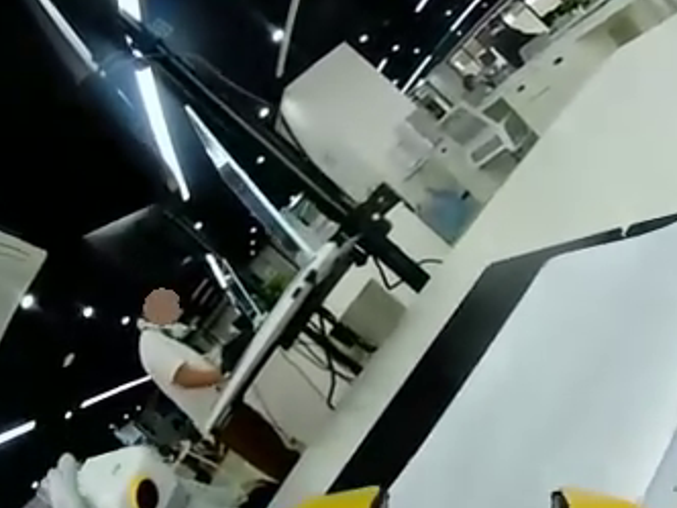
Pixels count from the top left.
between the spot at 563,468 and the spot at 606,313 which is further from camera Probably the spot at 606,313.
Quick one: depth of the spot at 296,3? The camera is 11.5 feet from the spot at 296,3.
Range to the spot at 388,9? I'd say 15.9 feet.
